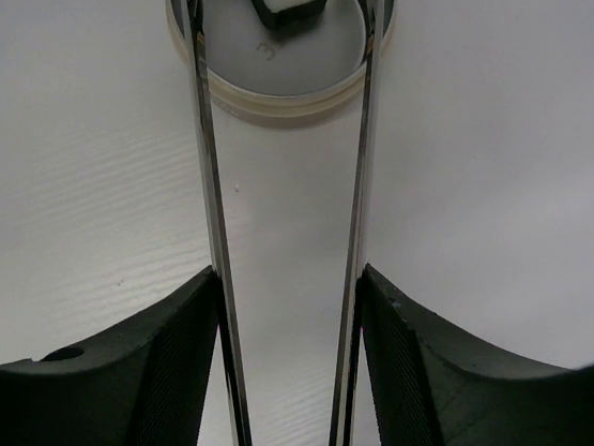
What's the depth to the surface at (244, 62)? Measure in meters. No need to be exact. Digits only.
0.24

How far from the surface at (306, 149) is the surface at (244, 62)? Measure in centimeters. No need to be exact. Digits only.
6

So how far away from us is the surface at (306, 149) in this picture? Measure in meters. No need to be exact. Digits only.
0.25

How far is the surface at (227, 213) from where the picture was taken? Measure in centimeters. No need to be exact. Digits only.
24

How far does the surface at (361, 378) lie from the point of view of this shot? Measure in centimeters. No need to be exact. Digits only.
25

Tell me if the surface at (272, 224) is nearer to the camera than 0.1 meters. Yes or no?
no

